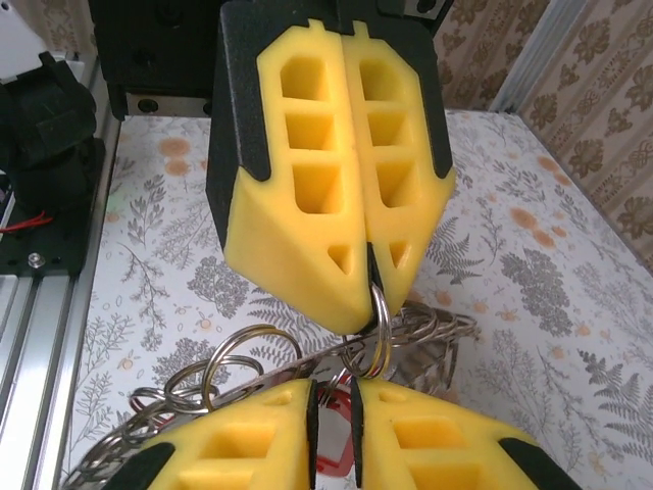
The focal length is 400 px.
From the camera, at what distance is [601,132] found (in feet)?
2.184

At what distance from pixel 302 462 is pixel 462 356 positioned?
37.5cm

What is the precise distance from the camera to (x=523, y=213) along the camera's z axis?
0.586 metres

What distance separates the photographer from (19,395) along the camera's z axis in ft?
0.999

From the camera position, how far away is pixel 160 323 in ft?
1.194

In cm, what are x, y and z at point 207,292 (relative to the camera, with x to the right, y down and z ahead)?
(-12.1, 4.7, 39.4)

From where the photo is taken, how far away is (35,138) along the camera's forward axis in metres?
0.323

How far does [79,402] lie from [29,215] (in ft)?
0.671

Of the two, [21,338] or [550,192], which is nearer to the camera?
[21,338]

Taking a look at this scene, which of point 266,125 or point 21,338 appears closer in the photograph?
point 266,125

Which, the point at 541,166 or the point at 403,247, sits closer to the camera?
the point at 403,247

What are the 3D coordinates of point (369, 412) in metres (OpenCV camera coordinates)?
(0.007, 0.031, 0.072)

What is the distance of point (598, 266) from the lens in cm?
54.5

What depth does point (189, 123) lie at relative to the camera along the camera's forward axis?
0.556 metres

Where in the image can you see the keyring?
(381, 325)

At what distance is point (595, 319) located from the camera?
0.480 metres

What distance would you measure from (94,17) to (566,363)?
49.5cm

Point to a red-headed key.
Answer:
[334, 459]

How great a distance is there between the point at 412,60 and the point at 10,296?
407mm
